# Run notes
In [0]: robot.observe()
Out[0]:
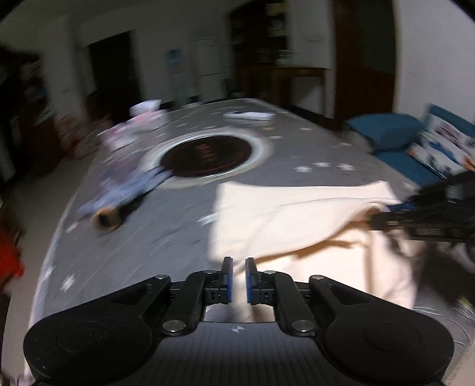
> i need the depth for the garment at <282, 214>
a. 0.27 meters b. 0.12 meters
a
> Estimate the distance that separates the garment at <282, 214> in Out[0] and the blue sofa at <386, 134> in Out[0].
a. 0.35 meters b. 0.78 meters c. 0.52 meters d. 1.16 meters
d
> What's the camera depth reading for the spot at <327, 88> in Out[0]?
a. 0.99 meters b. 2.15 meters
b
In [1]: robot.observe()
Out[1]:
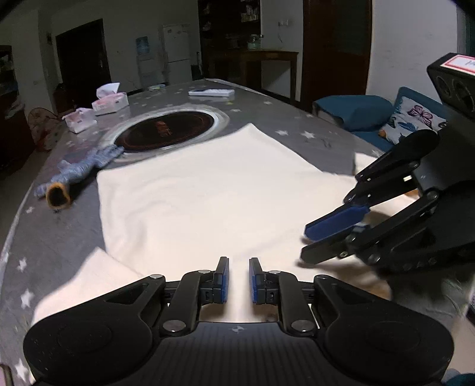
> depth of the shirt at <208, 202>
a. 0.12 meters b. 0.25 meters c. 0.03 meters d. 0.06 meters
b
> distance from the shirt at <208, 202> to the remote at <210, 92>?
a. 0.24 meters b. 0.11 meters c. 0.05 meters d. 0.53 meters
d
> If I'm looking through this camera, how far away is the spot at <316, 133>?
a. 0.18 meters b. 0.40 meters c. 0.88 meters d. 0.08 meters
b
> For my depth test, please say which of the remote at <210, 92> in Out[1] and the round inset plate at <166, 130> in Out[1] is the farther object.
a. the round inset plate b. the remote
b
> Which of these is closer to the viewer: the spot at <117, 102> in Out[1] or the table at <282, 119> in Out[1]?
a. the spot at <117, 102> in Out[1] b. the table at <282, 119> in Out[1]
b
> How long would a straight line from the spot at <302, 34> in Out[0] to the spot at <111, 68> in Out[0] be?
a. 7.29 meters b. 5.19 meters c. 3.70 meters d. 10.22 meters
c
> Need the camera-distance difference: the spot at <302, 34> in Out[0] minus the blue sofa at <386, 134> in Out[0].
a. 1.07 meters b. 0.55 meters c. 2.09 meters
a
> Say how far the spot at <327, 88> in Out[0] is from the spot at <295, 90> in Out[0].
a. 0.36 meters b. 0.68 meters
b
